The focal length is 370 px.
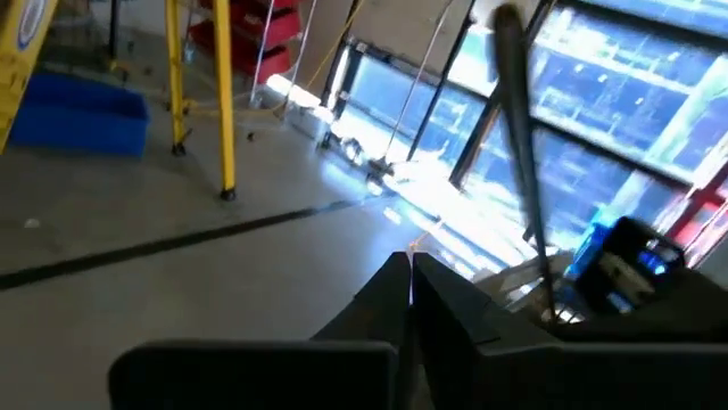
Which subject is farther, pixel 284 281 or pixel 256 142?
pixel 256 142

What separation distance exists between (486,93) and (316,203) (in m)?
1.583

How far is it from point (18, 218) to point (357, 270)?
1.147m

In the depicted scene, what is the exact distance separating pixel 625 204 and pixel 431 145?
56.17 inches

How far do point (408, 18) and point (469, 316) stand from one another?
2966 mm

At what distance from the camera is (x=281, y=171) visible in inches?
81.42

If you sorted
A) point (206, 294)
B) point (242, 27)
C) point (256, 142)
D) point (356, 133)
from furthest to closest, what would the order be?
point (356, 133) → point (242, 27) → point (256, 142) → point (206, 294)

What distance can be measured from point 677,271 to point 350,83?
10.178 feet

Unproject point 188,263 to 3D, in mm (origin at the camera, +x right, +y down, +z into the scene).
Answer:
(-592, 183, 1212)

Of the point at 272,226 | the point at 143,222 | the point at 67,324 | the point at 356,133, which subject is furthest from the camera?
the point at 356,133

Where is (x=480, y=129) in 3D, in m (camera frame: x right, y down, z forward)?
(0.866, -0.602, 2.803)

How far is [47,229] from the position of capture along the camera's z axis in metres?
1.125

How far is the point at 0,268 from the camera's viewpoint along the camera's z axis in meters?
0.969

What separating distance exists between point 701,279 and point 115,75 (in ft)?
8.594

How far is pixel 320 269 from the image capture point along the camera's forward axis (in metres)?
1.460

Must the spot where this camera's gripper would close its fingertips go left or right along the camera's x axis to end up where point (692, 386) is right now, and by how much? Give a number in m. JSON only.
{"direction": "right", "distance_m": 0.021}

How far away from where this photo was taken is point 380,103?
3.023 m

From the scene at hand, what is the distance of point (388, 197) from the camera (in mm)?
2360

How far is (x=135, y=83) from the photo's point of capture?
217.7cm

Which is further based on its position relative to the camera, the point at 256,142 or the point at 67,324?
the point at 256,142

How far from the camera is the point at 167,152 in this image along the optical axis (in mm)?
1772

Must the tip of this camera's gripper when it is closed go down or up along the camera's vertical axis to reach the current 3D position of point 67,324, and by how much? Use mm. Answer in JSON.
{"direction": "down", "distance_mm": 267}

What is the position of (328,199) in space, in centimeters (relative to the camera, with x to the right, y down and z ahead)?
(-21.1, -4.5, 200.4)

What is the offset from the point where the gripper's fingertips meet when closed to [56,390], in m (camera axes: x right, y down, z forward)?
(-0.670, 0.367, 0.664)

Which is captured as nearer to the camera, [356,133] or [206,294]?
[206,294]

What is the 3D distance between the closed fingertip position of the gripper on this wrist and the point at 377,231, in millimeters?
1808

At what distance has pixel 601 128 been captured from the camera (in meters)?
2.468
